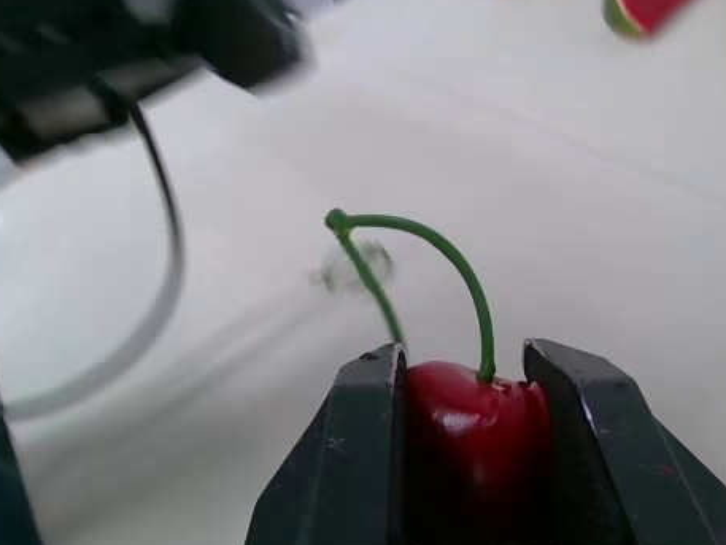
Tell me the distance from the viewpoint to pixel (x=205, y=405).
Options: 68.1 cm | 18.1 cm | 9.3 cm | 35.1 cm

35.1 cm

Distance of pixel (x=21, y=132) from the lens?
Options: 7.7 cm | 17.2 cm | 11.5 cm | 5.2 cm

17.2 cm

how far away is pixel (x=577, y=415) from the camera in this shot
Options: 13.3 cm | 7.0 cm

7.0 cm

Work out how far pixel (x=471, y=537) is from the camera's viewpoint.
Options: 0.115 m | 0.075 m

0.075 m

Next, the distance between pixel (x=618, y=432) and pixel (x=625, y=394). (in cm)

0.8 cm.

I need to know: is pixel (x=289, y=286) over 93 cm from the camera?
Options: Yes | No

No

